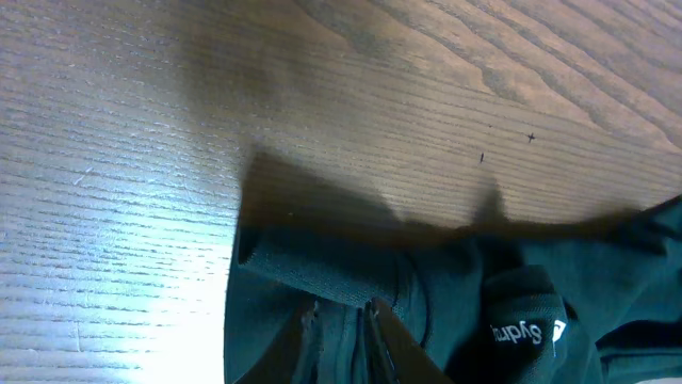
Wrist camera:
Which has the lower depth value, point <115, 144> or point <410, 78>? Point <115, 144>.
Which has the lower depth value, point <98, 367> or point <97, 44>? Point <97, 44>.
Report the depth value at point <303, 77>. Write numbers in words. Sixteen centimetres.
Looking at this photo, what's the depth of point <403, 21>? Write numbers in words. Seventeen centimetres.
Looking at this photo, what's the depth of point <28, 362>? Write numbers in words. Fifteen centimetres.
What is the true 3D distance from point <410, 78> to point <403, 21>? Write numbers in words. Three centimetres.
